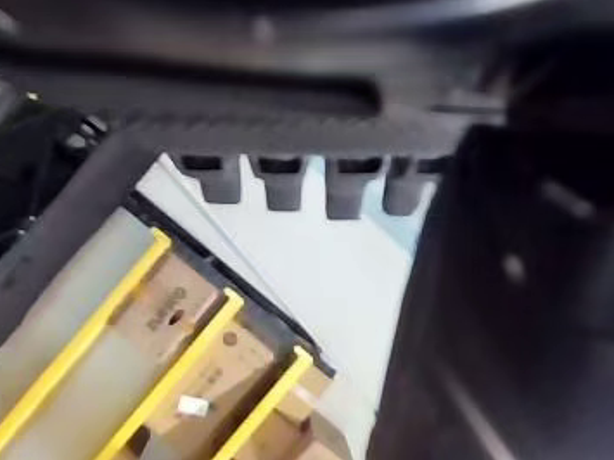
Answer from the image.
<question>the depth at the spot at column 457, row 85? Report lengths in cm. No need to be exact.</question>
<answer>The estimated depth of the spot at column 457, row 85 from the camera is 5 centimetres.</answer>
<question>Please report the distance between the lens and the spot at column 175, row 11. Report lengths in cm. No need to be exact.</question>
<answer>The estimated depth of the spot at column 175, row 11 from the camera is 5 centimetres.</answer>
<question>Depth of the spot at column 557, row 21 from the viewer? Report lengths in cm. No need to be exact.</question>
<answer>The distance between the lens and the spot at column 557, row 21 is 5 centimetres.</answer>
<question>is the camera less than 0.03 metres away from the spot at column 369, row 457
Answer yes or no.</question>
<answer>no</answer>
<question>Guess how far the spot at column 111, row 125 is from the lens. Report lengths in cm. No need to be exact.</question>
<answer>The spot at column 111, row 125 appears at a camera distance of 6 centimetres.</answer>
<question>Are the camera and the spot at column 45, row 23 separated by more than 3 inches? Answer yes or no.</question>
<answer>no</answer>
